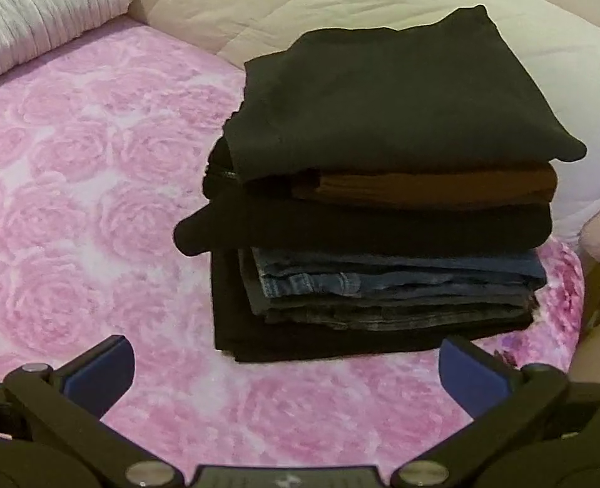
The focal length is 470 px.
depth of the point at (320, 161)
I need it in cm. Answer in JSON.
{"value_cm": 30}
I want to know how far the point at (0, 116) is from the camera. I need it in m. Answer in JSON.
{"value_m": 0.52}
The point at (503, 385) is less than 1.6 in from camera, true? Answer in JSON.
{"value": false}
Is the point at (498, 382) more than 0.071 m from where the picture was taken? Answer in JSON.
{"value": true}
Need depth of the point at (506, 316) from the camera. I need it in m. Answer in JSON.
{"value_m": 0.42}
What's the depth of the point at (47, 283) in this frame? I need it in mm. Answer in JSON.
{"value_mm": 402}
